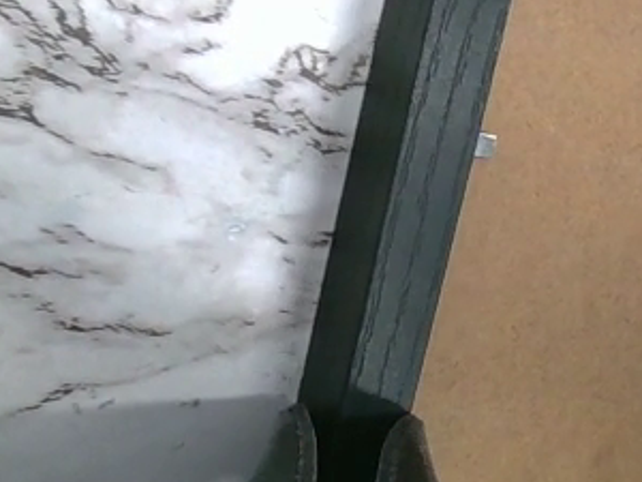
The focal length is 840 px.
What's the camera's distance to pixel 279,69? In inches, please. The depth is 5.4 inches.
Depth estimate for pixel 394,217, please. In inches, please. I'd say 5.5 inches.
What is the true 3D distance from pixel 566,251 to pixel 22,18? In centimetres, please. I get 10.5 centimetres.
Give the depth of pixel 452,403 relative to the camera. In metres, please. Estimated at 0.160 metres.
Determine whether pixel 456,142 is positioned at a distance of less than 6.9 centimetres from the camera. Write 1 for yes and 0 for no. 0
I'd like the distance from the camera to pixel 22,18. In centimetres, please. The depth is 12.0 centimetres.
